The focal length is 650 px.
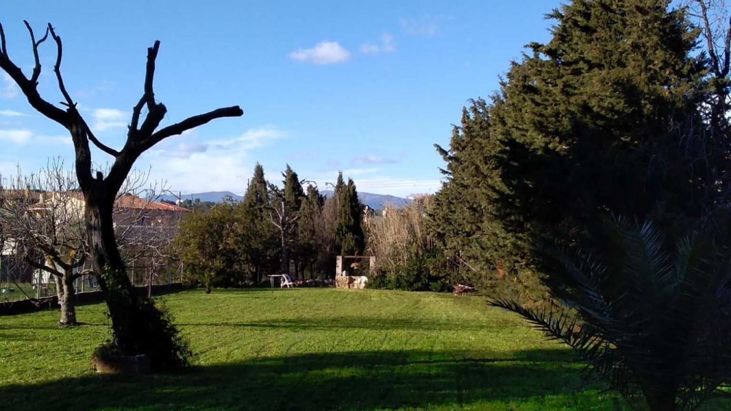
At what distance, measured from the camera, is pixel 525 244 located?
17.4 meters

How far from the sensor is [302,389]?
862cm

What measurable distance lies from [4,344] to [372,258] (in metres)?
28.0

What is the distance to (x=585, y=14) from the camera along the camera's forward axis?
18.9 m

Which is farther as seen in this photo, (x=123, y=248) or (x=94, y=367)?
(x=123, y=248)

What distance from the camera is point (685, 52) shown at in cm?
1527

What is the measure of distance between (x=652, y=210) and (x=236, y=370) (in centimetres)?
815

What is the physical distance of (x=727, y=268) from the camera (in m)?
4.30

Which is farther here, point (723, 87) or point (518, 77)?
point (518, 77)

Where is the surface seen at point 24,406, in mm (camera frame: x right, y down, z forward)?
(-3863, 2272, 7340)

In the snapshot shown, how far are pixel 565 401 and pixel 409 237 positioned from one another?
29.9m

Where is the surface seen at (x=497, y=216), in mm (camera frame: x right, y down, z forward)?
(3906, 318, 19234)

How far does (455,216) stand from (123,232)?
17.8 metres

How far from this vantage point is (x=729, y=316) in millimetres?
4629

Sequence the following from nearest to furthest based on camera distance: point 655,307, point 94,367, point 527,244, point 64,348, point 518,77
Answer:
point 655,307
point 94,367
point 64,348
point 527,244
point 518,77

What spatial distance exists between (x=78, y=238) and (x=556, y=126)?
42.8 ft

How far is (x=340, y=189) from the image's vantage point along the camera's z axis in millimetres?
47719

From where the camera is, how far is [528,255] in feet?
63.6

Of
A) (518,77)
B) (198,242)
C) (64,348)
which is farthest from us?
(198,242)

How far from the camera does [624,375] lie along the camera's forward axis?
4.60 metres

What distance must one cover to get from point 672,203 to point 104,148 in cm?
1029

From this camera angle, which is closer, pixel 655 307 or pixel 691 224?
pixel 655 307

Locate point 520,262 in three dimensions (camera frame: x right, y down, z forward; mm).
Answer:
(5058, 1867, 21094)
